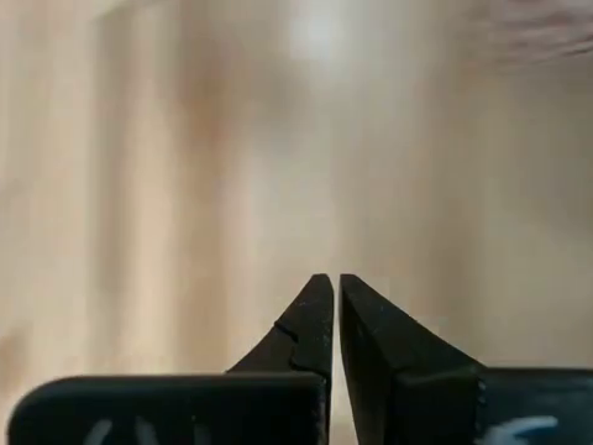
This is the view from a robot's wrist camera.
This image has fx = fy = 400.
Q1. How far from the camera would you say pixel x=373, y=51 is (centimetres)? Leave out the unit.
A1. 22.4

Q2. distance camera pixel x=538, y=141
(Unit: centimetres) Leave out the unit.
A2. 16.5

Q3. Of pixel x=393, y=356 and pixel x=193, y=199, which has the smaller depth?
A3. pixel x=393, y=356

Q4. Could you estimate how far pixel x=347, y=84 is from the camera (centimetres)? Leave out the unit.
A4. 22.5

Q5. How far away from the viewer does pixel x=14, y=270 sit (centimetres)? Leave out the unit.
A5. 25.5

